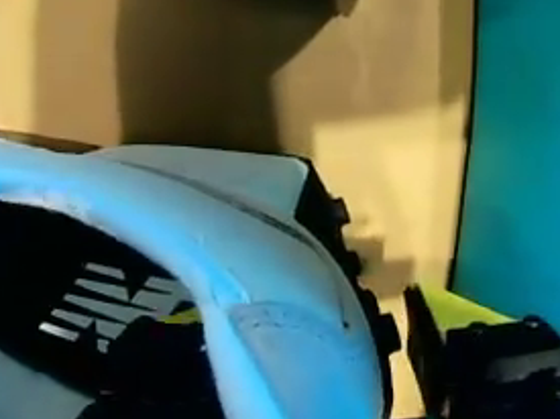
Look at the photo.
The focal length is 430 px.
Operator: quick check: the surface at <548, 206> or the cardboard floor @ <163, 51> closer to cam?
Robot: It's the surface at <548, 206>.
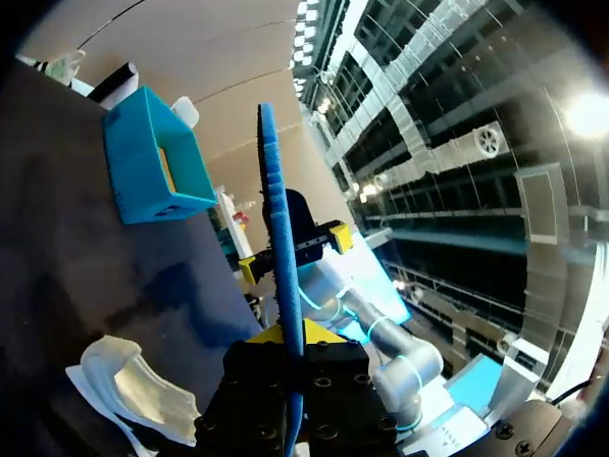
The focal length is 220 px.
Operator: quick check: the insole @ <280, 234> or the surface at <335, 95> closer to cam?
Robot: It's the insole @ <280, 234>.
